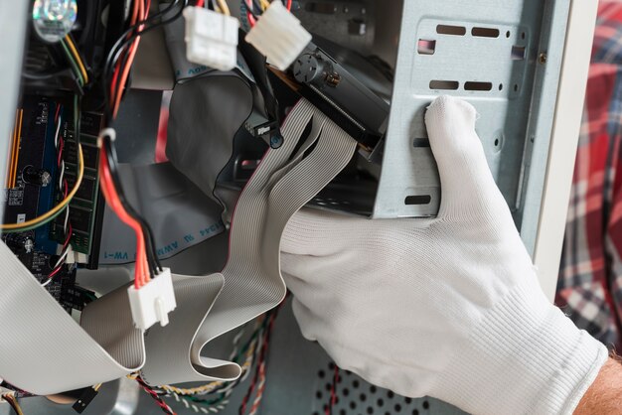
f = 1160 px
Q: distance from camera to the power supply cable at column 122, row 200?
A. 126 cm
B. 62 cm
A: B
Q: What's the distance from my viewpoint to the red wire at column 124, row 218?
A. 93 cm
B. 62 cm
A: B
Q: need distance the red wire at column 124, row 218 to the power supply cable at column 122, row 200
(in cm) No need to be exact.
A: 1 cm
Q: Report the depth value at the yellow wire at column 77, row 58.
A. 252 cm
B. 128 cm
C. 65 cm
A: C
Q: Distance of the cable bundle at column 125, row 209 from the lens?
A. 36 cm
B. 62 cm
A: B
